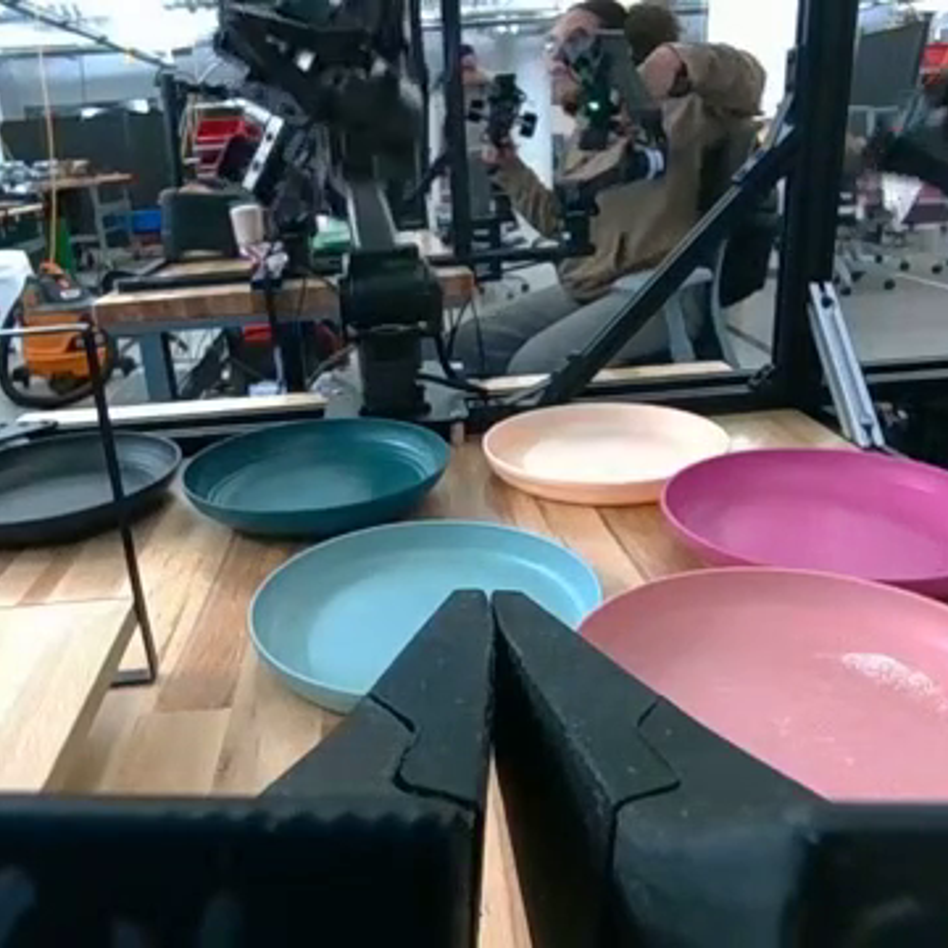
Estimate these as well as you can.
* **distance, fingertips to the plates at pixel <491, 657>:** 1 inch.
